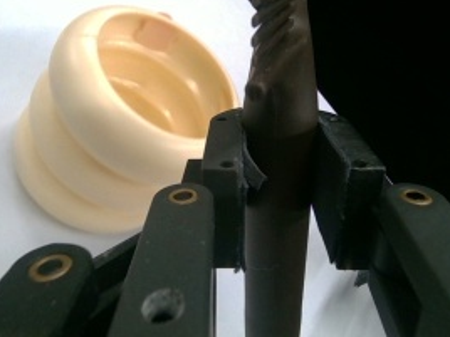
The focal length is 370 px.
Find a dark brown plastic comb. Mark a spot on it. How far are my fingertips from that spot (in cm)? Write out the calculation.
Where the fingertips would meet: pixel (271, 142), depth ≈ 11.2 cm
Dark brown plastic comb: pixel (279, 119), depth ≈ 9.2 cm
Ahead = object depth − fingertip depth = 9.2 − 11.2 = -2.0 cm
Right of the fingertips ≈ 0.0 cm
Down from the fingertips ≈ -0.6 cm
Total distance = √(ahead² + right² + down²) = √((-2.0)² + 0.0² + (-0.6)²) = 2.1 cm
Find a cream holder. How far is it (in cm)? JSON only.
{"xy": [133, 89], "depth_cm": 22.9}
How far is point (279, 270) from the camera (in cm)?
10.7
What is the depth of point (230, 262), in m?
0.084
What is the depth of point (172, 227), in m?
0.064
